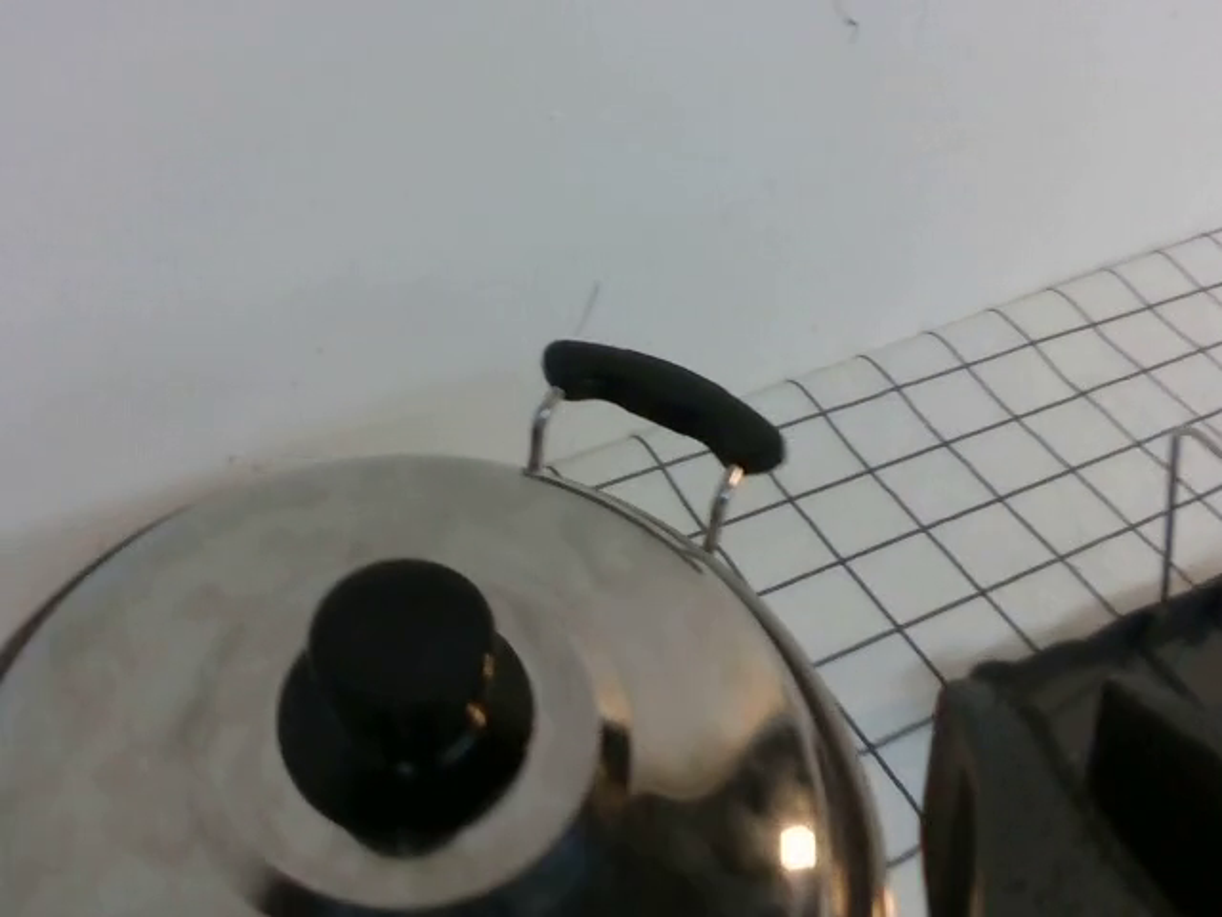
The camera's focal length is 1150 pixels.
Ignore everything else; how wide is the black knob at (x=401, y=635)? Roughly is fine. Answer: 4 cm
